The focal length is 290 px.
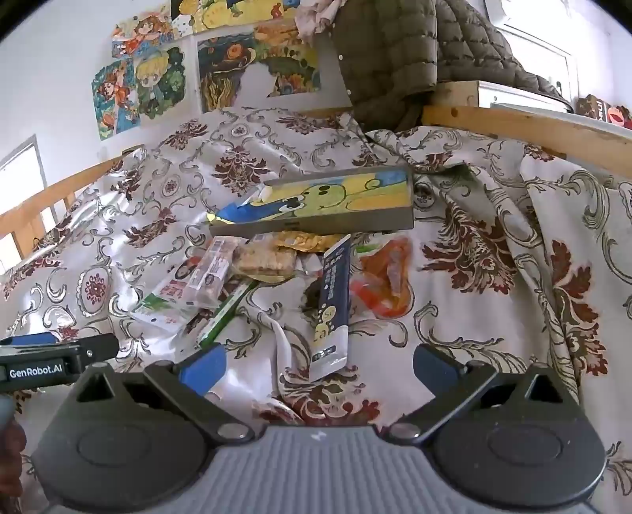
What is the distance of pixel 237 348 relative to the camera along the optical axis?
11.07 inches

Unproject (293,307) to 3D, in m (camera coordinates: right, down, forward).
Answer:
(-0.028, 0.036, 0.320)

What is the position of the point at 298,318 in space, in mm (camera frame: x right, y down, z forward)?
(-22, 45, 302)

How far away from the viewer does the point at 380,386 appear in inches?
8.30

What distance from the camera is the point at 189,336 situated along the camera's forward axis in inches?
12.04

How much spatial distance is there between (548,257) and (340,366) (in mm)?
237

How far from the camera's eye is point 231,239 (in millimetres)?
415

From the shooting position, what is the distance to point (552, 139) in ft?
1.074

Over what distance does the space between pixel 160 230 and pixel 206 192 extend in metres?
0.185

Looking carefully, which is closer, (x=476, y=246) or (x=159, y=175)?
(x=476, y=246)

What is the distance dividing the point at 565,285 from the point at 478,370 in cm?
22.6

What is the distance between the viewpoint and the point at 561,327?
190mm

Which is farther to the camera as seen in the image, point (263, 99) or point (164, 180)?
point (263, 99)

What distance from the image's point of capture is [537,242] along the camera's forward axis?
0.832 feet

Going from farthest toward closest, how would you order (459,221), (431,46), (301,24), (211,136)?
1. (301,24)
2. (211,136)
3. (431,46)
4. (459,221)

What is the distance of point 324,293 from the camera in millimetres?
296

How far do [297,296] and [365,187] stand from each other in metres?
0.355

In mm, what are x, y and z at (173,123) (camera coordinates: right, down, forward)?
(-659, -680, 1080)

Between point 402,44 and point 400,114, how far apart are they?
23.4 centimetres

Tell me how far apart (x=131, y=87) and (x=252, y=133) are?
32.11 inches

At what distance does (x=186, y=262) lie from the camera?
42.1cm

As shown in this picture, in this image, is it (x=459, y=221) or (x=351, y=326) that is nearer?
(x=351, y=326)

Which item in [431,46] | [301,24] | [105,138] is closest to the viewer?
[431,46]
